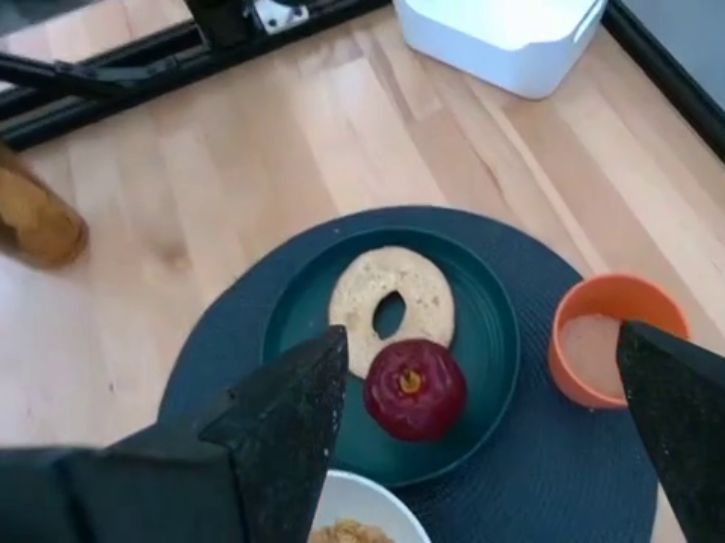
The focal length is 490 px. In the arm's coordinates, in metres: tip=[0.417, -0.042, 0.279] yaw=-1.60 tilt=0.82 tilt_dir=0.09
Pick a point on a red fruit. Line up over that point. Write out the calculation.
Red fruit: at (417, 379)
Spot straight below the gripper: (492, 458)
Offset right in the image: about -0.043 m
Offset up in the image: about 0.040 m
Image right, in the arm's axes = (cos(yaw), sin(yaw)) = (cos(-1.60), sin(-1.60)) = (-0.029, -1.000)
Image up, in the arm's axes = (-sin(yaw), cos(yaw)) = (1.000, -0.029)
Move = offset right * image right + offset up * image up = -0.043 * (-0.029, -1.000) + 0.040 * (1.000, -0.029) = (0.041, 0.042) m
Goal = tip + move = (0.417, -0.042) + (0.041, 0.042) = (0.458, 0.000) m
Length of the move = sqrt(0.041^2 + 0.042^2) = 0.059 m
Already lined up (within 0.02 m)? 0.059 >= 0.02, so no
